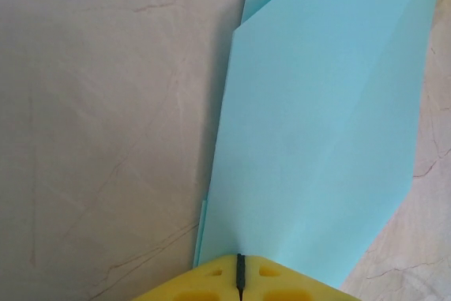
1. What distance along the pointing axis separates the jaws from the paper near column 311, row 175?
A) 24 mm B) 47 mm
A)
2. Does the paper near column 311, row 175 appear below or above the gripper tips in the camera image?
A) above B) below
A)
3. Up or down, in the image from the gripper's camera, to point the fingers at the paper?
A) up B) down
A)
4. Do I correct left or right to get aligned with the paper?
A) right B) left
A)
